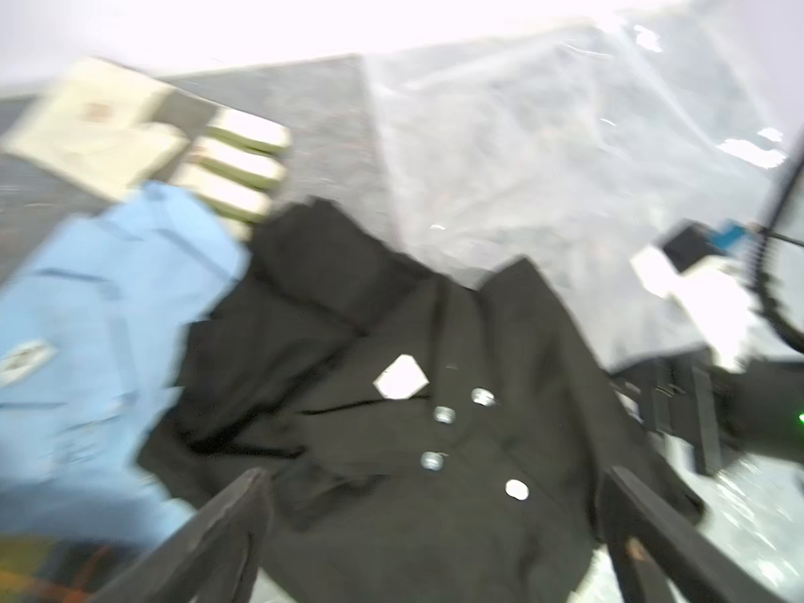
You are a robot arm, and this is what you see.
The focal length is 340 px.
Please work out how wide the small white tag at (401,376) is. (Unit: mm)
37 millimetres

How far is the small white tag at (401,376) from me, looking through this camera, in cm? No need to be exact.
27 centimetres

